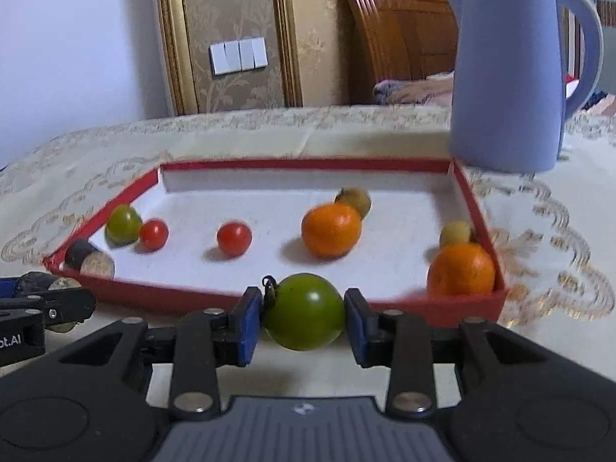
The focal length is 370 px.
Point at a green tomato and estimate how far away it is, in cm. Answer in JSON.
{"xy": [306, 317], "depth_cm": 12.6}
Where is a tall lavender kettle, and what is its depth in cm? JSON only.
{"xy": [511, 108], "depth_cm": 36.3}
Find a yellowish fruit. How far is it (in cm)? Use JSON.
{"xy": [456, 231], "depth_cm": 25.2}
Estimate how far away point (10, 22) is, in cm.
70.2
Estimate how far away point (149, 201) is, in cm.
38.2
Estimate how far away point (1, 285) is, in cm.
16.0
